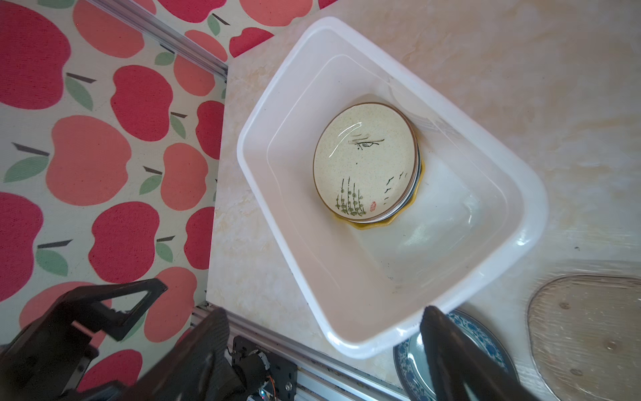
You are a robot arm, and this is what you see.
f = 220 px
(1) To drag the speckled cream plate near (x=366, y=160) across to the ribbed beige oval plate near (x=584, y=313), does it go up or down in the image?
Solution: Down
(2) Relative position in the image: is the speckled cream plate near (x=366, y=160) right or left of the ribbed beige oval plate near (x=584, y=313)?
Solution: Left
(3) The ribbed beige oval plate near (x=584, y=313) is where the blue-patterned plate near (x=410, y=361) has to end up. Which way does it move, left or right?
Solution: Right
